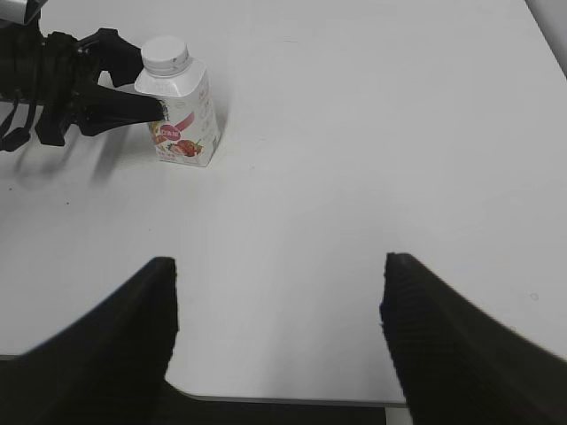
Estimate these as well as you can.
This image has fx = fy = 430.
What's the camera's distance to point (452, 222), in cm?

roughly 41 cm

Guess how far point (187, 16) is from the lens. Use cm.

roughly 63 cm

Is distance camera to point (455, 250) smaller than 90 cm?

yes

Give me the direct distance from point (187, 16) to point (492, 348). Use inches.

roughly 26 in

